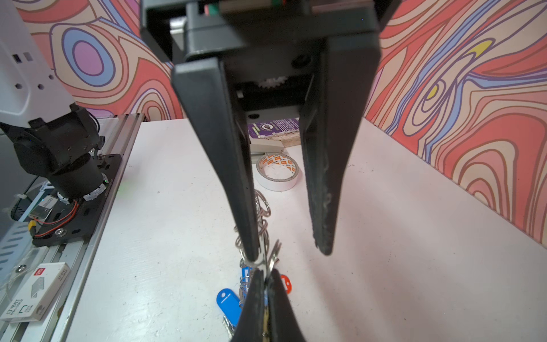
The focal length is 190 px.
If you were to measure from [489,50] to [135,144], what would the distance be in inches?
31.55

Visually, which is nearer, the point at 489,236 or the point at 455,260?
the point at 455,260

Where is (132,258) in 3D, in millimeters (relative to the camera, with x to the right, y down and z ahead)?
(-185, 118, 273)

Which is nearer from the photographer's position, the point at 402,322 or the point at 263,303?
the point at 263,303

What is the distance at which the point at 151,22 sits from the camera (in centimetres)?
7.2

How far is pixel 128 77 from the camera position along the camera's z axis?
1.709ft

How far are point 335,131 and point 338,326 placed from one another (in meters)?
0.255

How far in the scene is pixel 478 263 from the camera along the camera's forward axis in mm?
300

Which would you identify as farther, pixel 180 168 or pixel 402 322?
pixel 180 168

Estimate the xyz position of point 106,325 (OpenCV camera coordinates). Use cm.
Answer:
(-17.7, 16.6, 21.8)

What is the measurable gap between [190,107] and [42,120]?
0.298m

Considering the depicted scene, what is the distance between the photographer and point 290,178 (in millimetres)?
379

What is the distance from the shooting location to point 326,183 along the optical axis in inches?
2.94

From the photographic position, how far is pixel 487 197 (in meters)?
0.416

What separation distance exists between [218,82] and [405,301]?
0.338 metres

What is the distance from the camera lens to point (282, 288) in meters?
0.077

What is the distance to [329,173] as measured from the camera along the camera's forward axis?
74 millimetres

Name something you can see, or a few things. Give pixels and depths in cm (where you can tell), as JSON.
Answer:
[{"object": "small white box", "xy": [32, 289]}, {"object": "tape roll", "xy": [277, 184], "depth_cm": 37.5}]
